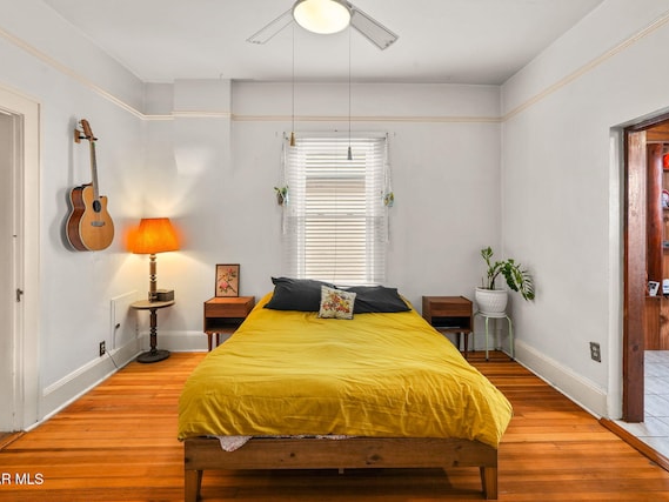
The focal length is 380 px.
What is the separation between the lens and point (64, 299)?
113 inches

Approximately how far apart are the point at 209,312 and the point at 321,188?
5.58ft

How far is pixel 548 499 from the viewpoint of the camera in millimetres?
1865

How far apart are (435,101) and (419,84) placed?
26 cm

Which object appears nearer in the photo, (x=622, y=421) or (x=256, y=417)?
(x=256, y=417)

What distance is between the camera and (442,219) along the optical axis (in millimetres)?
4112

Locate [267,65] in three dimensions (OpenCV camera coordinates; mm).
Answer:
(-632, -1757, 3596)

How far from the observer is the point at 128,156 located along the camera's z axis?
376 cm

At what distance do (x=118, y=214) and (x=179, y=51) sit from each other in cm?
159

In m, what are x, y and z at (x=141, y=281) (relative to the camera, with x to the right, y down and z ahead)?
(-2.04, 0.32, 4.04)

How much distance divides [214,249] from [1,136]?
1.96m

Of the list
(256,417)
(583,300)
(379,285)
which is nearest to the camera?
(256,417)

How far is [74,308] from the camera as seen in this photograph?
3.01 metres

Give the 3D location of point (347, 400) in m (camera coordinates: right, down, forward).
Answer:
(0.06, 0.71, 1.81)

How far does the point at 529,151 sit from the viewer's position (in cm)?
357

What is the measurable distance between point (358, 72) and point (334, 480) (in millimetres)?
3462

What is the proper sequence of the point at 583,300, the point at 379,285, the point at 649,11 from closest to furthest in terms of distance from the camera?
the point at 649,11 < the point at 583,300 < the point at 379,285

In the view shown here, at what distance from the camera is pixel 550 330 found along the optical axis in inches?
130

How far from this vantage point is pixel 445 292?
411 centimetres

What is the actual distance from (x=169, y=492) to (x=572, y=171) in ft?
11.3

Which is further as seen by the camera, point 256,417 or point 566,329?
point 566,329

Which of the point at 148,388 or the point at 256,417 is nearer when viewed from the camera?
the point at 256,417

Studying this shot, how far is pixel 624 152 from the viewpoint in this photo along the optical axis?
257cm
